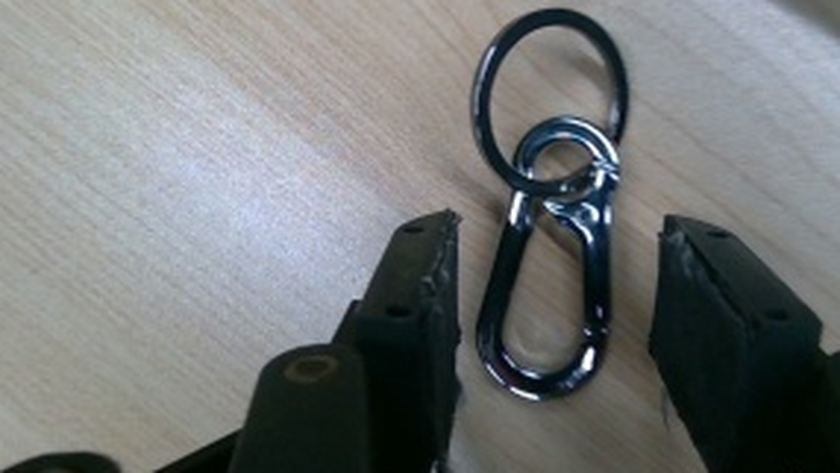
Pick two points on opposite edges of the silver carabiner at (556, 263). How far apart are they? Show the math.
Real size: about 5.0 cm
Opposite edges: (526, 398), (588, 125)
Apparent size = sqrt((588 - 526)^2 + (398 - 125)^2) = 280 px
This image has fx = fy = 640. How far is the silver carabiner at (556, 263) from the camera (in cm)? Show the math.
Depth = focal length * real size / apparent size = 640 * 5.0 / 280 = 11.4 cm
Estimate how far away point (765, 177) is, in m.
0.11
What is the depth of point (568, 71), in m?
0.11
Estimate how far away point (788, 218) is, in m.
0.11
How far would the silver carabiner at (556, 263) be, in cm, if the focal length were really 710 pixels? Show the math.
Depth = focal length * real size / apparent size = 710 * 5.0 / 280 = 12.7 cm
